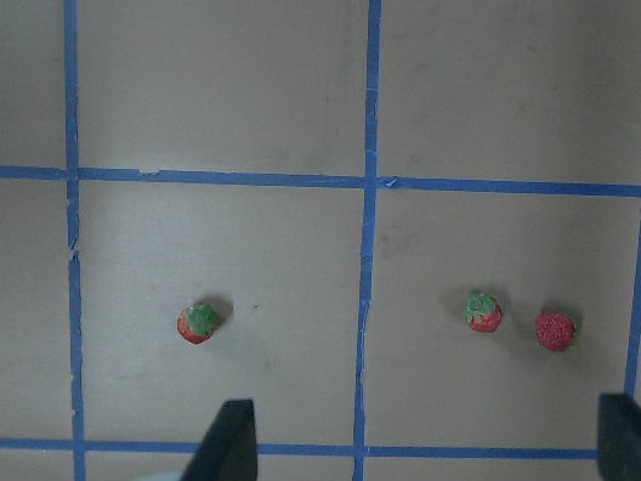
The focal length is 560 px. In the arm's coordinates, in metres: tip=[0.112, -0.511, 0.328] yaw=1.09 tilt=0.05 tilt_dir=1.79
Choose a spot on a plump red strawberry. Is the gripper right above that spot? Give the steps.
Plump red strawberry: pixel (555, 329)
Where the gripper would land: (384, 248)
Offset right in the image ≈ 0.139 m
Offset up in the image ≈ -0.067 m
Image right, in the arm's axes = (cos(yaw), sin(yaw)) = (cos(1.09), sin(1.09)) = (0.462, 0.887)
Image up, in the arm's axes = (-sin(yaw), cos(yaw)) = (-0.887, 0.462)
Move = offset right * image right + offset up * image up = 0.139 * (0.462, 0.887) + (-0.067) * (-0.887, 0.462) = (0.124, 0.092) m
New position = tip + move = (0.112, -0.511) + (0.124, 0.092) = (0.236, -0.419) m
Length of the move = sqrt(0.124^2 + 0.092^2) = 0.154 m
Lined up (within 0.02 m)? 0.154 >= 0.02, so no
